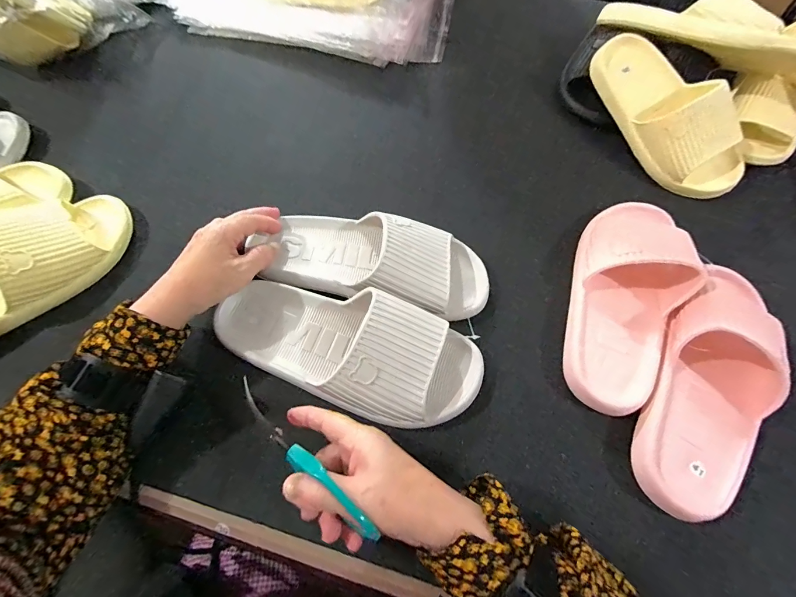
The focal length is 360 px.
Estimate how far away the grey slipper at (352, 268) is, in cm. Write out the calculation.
Opposite edges: (246, 238), (489, 291)
Physical span across the line of sight ≈ 26.0 cm
Span in the image = √((489 − 246)² + (291 − 238)²) = 249 px
Depth = focal length × physical span ÷ span in the image = 360 × 26.0 ÷ 249 = 37.6 cm
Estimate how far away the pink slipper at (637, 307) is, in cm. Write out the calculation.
Opposite edges: (665, 211), (575, 397)
Physical span across the line of sight ≈ 21.2 cm
Span in the image = √((665 − 575)² + (397 − 211)²) = 207 px
Depth = focal length × physical span ÷ span in the image = 360 × 21.2 ÷ 207 = 36.9 cm
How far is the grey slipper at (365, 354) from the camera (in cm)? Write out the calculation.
Opposite edges: (236, 292), (470, 406)
Physical span across the line of sight ≈ 24.0 cm
Span in the image = √((470 − 236)² + (406 − 292)²) = 260 px
Depth = focal length × physical span ÷ span in the image = 360 × 24.0 ÷ 260 = 33.2 cm
